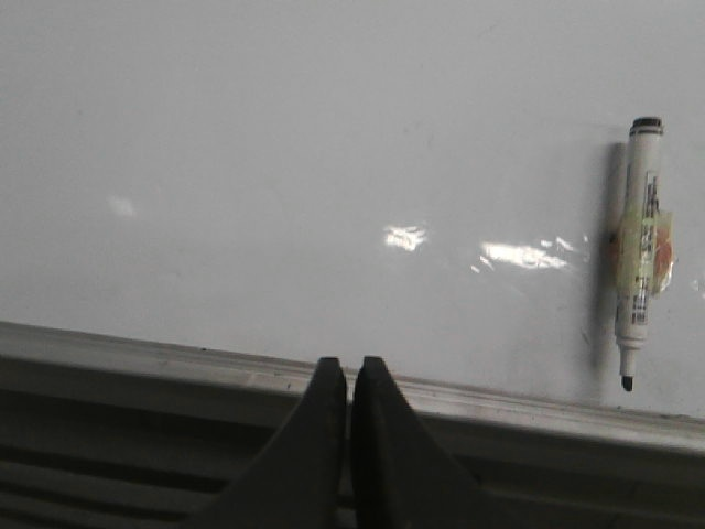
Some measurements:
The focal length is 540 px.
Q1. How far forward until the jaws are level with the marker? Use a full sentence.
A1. The remaining forward travel before the fingers are even with the marker is 0.145 metres.

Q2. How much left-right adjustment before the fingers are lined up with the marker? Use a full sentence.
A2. The lateral shift required before the jaws line up with the marker is 0.143 metres to the right.

